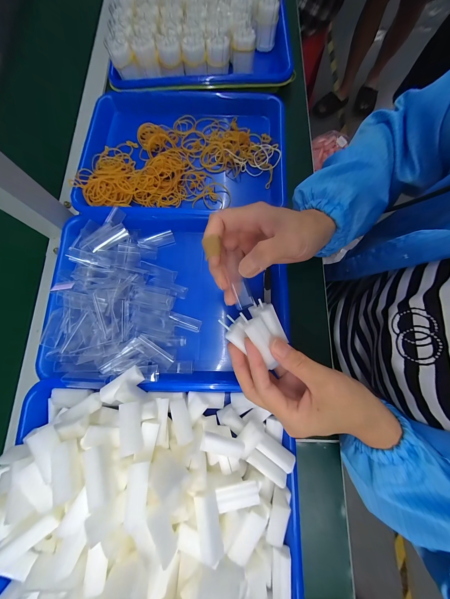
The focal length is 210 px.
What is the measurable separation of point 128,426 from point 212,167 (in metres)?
0.392

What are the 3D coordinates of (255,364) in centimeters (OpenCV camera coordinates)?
(2.8, 6.1, 19.2)

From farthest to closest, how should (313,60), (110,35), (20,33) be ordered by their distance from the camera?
1. (20,33)
2. (313,60)
3. (110,35)

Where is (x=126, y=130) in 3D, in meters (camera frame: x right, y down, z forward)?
(-0.193, -0.331, 0.403)

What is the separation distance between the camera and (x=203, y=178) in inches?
13.62

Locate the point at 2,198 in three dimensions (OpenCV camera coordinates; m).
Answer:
(-0.262, -0.119, 0.243)

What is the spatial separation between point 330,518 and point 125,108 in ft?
2.377

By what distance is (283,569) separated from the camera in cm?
21.2

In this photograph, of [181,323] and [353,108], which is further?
[353,108]

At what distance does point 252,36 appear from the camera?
333mm

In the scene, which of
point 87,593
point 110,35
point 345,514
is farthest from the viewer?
point 110,35

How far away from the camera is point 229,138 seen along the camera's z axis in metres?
0.349

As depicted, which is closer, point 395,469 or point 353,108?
point 395,469

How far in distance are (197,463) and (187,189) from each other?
374 mm

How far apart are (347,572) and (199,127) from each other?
67.7cm

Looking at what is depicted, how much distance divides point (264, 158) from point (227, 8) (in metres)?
0.261

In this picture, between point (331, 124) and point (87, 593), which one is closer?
point (87, 593)

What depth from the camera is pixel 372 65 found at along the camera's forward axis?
3.748 feet

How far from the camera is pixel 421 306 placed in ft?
0.628

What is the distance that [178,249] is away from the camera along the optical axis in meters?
0.332

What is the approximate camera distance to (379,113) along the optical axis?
25.9 cm

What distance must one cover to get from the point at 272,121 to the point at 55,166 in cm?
216.2

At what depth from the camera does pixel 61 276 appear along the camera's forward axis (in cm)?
29.0
